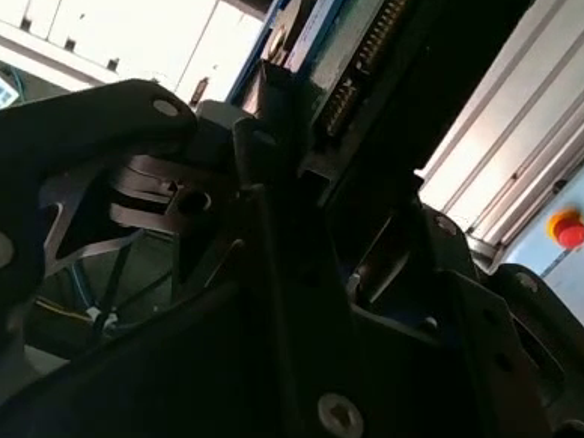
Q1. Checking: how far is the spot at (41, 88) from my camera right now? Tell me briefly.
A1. Maybe 140.2 cm.

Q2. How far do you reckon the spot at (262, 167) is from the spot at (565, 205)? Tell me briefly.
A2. 54.2 cm

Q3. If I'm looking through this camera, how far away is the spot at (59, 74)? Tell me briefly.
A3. About 52.9 cm.

